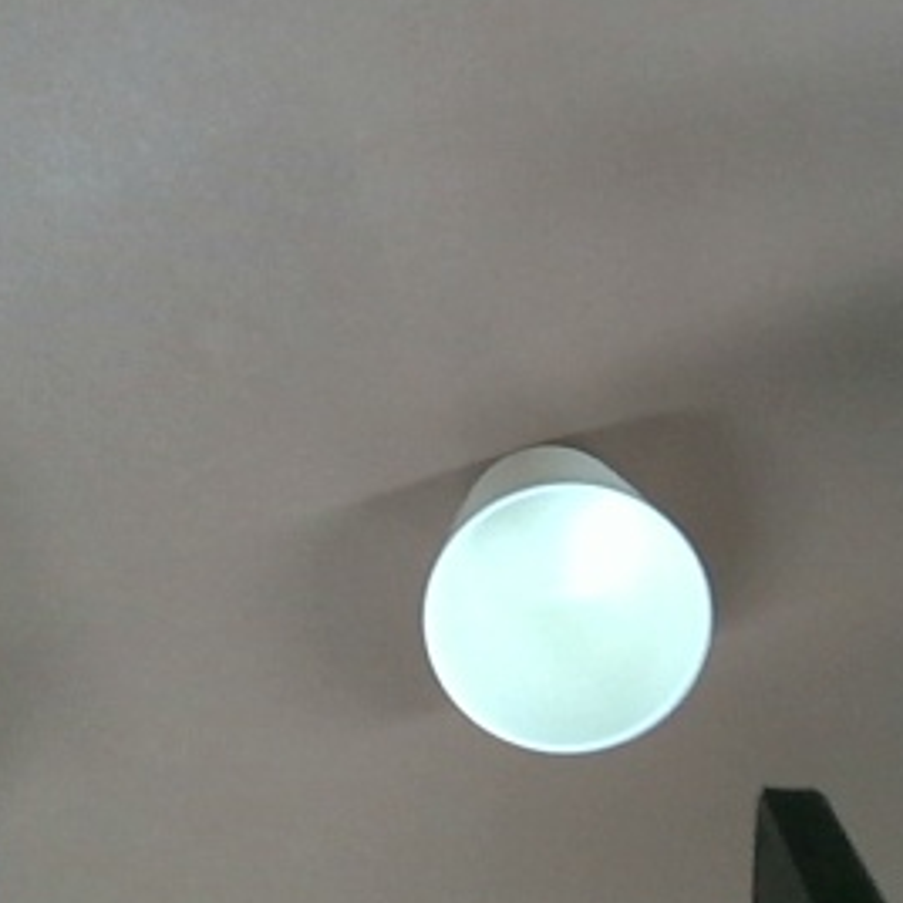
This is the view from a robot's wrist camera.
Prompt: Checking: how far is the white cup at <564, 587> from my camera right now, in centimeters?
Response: 35.4

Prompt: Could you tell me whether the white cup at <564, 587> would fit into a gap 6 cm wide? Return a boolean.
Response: False

